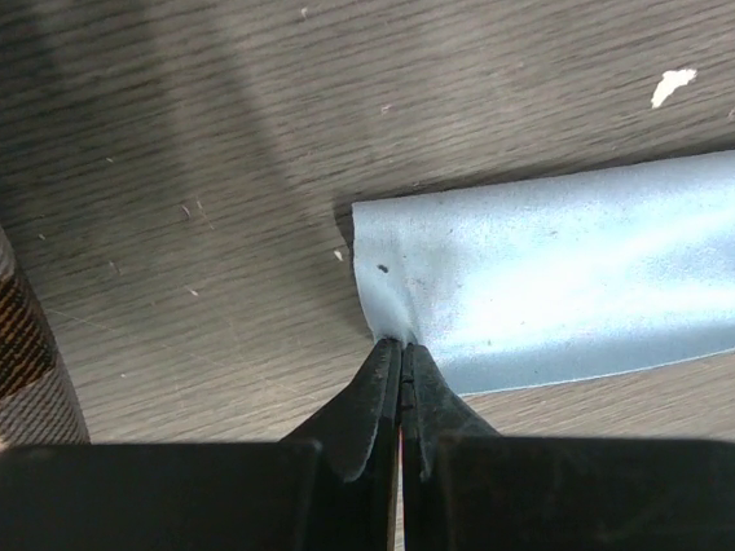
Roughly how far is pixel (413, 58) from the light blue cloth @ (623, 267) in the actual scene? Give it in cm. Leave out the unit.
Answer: 7.9
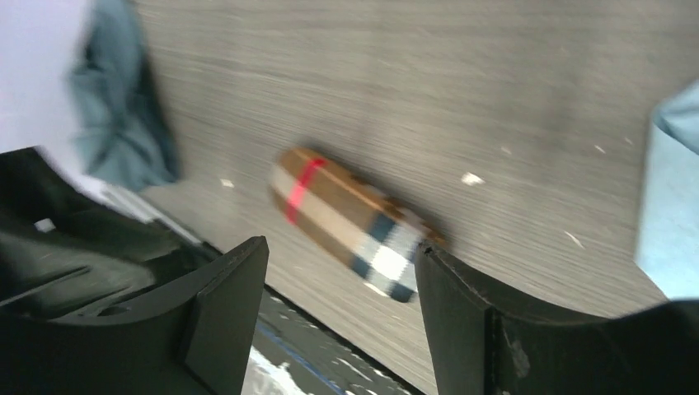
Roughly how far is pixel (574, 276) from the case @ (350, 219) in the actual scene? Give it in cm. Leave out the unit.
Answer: 13.7
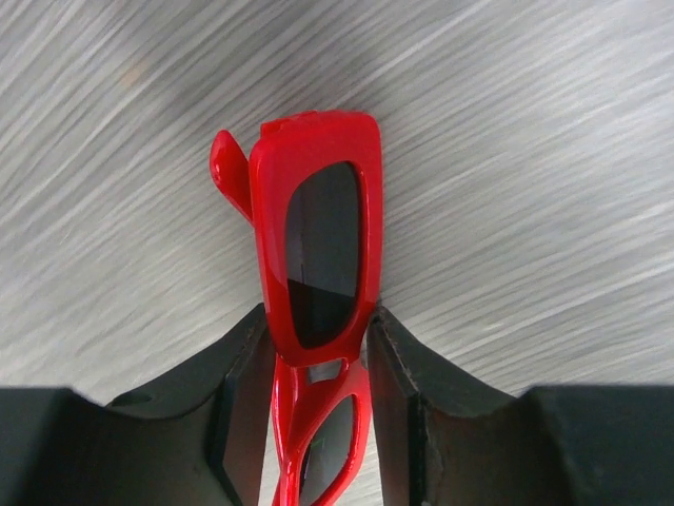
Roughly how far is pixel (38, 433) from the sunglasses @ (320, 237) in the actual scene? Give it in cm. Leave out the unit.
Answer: 9.1
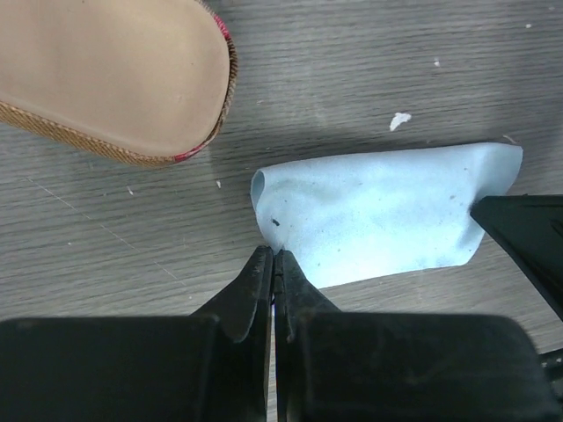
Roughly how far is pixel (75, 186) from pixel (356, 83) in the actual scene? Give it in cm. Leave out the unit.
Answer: 11.7
